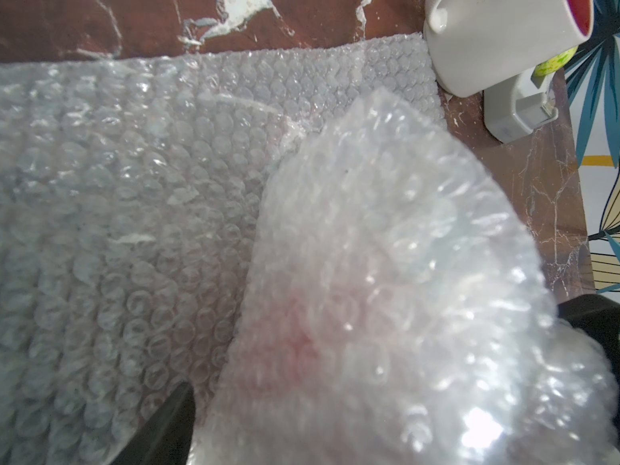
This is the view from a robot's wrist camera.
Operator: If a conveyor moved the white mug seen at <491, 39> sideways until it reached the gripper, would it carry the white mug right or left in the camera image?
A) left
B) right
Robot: A
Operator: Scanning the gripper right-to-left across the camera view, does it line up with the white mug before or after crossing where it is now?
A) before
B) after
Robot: A
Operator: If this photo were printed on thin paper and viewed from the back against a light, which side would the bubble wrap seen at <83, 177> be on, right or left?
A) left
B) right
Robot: B
